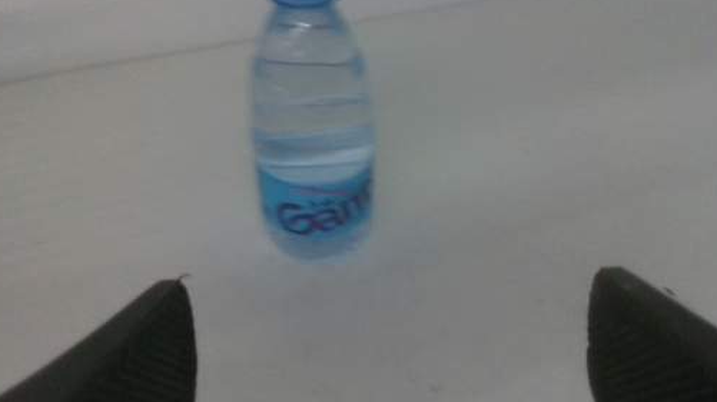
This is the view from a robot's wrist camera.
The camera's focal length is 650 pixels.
**What advance is still needed to bring the fingertips level with the bottle?
[1] 18 centimeters
[2] 50 centimeters
[3] 83 centimeters
[4] 30 centimeters**
1

**Give me the side offset to the bottle, measured from the fingertips.
[1] 3 centimeters right
[2] 3 centimeters left**
2

